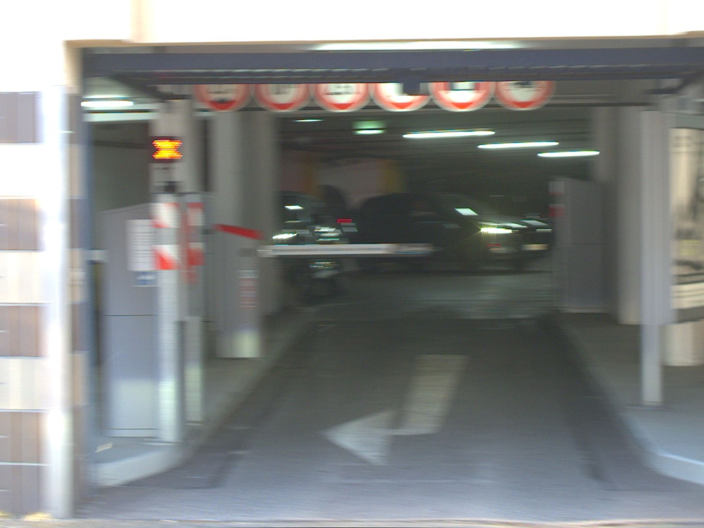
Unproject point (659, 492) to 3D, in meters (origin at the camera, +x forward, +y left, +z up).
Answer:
(7.91, -1.60, -1.19)

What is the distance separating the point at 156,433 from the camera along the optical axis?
8801 mm

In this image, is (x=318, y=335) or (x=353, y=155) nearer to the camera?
(x=318, y=335)

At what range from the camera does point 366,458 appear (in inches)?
354

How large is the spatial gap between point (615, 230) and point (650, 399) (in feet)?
18.3

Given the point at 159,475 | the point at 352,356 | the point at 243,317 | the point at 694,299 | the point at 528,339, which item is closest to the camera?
the point at 159,475

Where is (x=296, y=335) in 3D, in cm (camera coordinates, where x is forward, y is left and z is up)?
(1452, 54, -69)

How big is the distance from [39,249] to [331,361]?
657 centimetres

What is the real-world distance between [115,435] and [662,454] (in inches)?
128

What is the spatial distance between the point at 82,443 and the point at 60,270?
84 centimetres

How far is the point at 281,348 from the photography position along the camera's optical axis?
13481 mm

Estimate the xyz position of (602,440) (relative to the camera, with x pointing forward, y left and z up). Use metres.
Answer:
(9.52, -1.58, -1.10)

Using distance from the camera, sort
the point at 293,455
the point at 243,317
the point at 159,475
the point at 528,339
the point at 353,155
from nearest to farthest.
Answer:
the point at 159,475
the point at 293,455
the point at 243,317
the point at 528,339
the point at 353,155

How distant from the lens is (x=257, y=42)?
719 centimetres

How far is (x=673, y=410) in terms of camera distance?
9825 millimetres

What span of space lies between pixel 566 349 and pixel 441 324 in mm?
2693

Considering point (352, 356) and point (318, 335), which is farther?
point (318, 335)

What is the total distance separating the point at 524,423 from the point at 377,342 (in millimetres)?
4765

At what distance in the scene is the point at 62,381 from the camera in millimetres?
7131

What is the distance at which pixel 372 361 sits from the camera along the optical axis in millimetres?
13486

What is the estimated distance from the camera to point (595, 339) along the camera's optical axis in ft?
45.6

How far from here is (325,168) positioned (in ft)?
98.8
